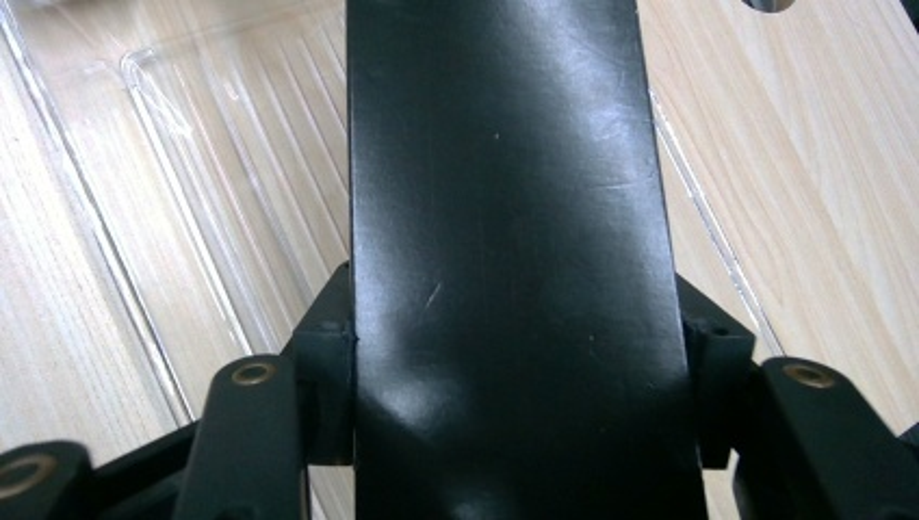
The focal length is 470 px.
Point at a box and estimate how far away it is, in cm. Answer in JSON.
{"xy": [499, 163], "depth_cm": 7.8}
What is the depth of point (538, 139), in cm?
7.9
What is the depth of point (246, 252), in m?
0.19
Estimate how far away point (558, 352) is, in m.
0.07
